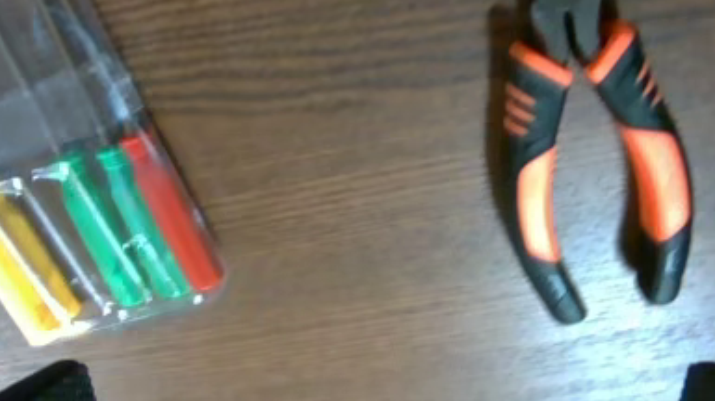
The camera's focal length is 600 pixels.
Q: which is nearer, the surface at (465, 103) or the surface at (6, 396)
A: surface at (6, 396)
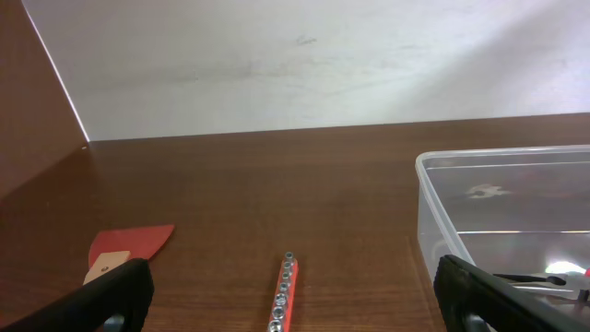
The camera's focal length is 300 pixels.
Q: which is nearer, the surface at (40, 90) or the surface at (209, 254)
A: surface at (209, 254)
